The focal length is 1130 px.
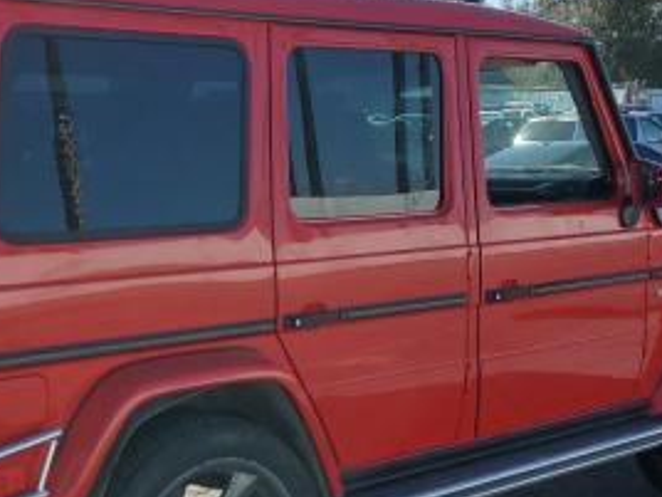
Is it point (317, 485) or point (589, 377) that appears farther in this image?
point (589, 377)

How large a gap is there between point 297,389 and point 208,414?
0.95 feet

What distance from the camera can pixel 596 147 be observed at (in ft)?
15.0

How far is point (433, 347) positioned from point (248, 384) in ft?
2.61

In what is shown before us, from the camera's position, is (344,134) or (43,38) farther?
(344,134)

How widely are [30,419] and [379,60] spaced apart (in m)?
1.69

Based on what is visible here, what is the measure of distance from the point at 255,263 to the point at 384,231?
21.4 inches

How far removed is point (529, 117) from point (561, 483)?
198 cm

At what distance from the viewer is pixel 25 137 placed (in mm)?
2914

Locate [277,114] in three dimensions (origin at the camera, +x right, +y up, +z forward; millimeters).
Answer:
(-165, 407, 3474)

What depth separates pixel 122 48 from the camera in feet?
10.2

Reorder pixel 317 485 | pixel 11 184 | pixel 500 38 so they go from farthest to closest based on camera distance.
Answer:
1. pixel 500 38
2. pixel 317 485
3. pixel 11 184

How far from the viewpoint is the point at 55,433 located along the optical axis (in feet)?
9.51

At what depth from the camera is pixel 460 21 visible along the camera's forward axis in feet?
13.2

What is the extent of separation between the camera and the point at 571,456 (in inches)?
166

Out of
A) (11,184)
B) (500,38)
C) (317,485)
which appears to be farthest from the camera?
(500,38)

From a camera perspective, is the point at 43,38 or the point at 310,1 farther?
the point at 310,1

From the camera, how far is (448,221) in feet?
12.9

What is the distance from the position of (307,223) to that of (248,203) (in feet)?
0.77

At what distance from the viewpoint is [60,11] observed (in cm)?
295

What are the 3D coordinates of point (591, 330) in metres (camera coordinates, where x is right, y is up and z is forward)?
(0.98, -0.31, 4.45)

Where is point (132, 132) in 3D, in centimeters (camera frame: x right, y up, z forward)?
(-56, 33, 315)

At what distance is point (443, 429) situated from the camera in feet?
13.0
